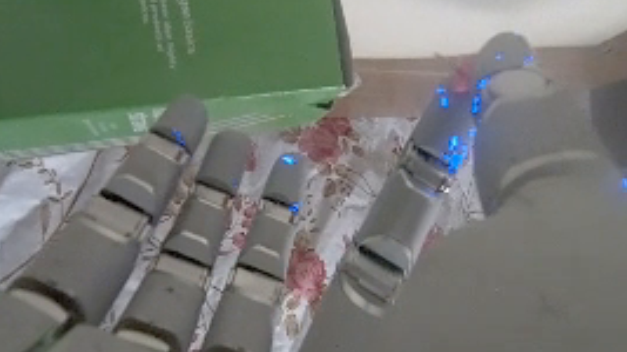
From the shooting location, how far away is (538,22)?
401 mm

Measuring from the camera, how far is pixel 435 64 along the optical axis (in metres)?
0.53

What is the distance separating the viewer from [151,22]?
219 millimetres

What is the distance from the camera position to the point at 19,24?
0.21m

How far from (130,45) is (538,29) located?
1.056ft

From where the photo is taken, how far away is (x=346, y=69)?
0.24m

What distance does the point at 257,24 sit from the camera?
0.23 meters

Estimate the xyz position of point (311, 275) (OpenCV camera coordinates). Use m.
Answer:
(-0.003, 0.109, 0.598)

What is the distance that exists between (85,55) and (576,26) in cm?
36.9

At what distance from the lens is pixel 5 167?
46.3 centimetres

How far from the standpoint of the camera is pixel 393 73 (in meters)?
0.53

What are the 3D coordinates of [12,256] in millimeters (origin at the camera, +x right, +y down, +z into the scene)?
(-267, 68, 459)

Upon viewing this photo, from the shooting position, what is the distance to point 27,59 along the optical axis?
0.20m

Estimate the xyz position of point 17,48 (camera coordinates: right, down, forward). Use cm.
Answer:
(-11.3, -4.4, 20.5)
